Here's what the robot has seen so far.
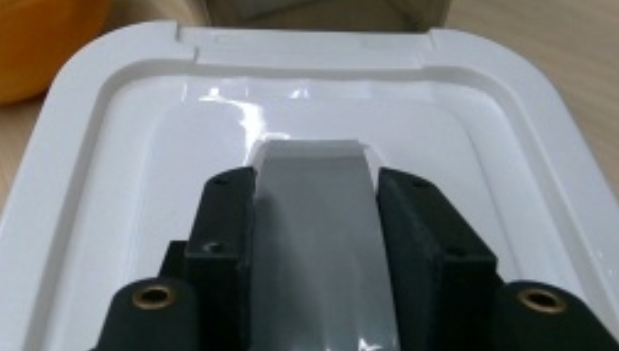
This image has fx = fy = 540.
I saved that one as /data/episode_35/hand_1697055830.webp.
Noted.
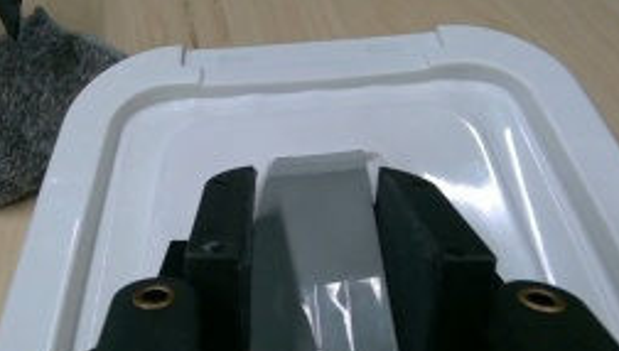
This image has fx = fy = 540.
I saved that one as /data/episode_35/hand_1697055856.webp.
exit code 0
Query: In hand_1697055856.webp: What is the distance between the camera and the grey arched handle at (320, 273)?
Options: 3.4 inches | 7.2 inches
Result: 3.4 inches
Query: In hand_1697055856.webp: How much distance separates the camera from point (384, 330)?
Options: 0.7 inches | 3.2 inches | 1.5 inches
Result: 3.2 inches
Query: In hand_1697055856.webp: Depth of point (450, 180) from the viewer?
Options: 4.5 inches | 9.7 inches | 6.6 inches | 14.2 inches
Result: 6.6 inches
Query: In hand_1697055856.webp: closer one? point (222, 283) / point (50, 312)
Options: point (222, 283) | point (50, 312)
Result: point (222, 283)
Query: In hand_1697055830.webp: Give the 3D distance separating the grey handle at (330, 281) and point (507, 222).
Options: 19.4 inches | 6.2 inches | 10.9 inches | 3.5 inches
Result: 3.5 inches
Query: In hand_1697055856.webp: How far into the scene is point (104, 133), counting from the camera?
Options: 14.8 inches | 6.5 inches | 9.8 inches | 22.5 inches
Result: 6.5 inches
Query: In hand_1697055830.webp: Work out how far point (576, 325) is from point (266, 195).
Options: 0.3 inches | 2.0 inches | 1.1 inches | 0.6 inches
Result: 2.0 inches
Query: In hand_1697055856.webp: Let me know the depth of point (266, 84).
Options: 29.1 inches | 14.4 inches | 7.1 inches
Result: 7.1 inches
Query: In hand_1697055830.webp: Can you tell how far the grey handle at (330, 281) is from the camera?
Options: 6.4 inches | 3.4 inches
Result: 3.4 inches
